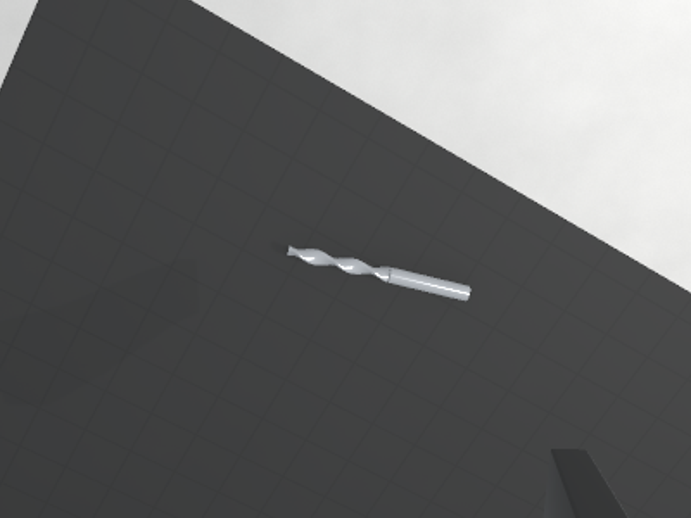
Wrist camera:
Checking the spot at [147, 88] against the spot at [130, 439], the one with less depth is the spot at [147, 88].
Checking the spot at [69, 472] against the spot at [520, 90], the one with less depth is the spot at [520, 90].
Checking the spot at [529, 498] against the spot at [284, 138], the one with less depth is the spot at [284, 138].
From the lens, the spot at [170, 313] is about 0.386 meters away.
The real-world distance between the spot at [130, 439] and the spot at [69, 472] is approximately 0.040 meters.
